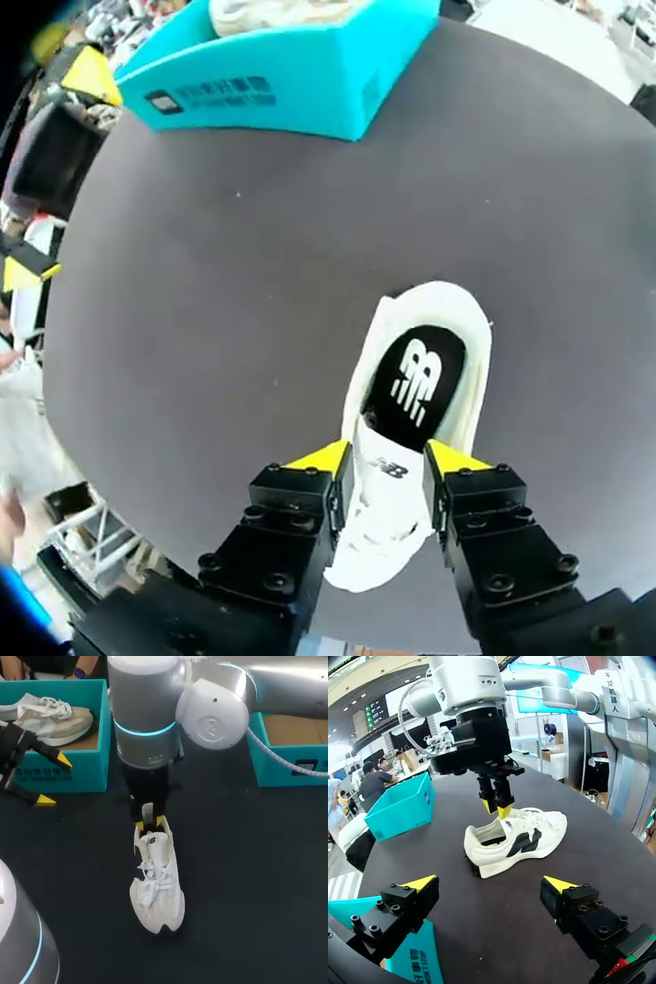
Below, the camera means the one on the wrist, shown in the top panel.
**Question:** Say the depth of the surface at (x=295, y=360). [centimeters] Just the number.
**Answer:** 25.8

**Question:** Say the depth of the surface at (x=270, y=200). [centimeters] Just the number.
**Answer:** 26.7

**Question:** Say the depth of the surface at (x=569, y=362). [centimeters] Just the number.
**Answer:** 19.8

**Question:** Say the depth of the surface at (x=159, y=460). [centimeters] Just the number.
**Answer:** 30.4

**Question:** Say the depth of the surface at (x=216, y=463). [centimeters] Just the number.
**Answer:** 28.0

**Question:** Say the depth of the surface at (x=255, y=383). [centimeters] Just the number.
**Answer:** 26.7

